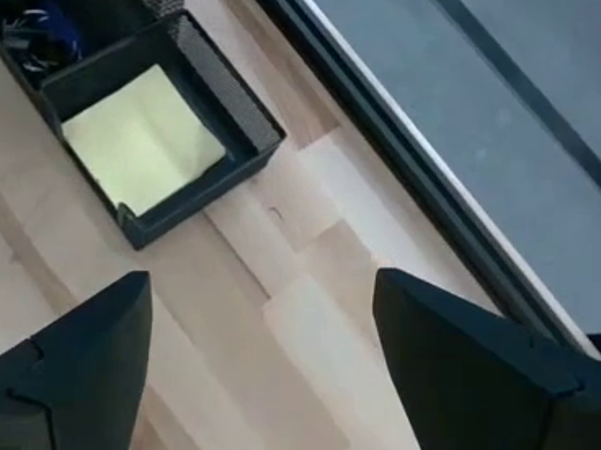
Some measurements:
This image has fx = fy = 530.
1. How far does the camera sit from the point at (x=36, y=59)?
around 313 millimetres
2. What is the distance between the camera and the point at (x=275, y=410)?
around 316 millimetres
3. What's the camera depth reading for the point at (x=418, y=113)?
around 1451 millimetres
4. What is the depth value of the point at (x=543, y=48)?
around 1656 millimetres
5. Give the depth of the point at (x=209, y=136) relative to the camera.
around 343 millimetres
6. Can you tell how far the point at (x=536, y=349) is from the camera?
around 76 millimetres
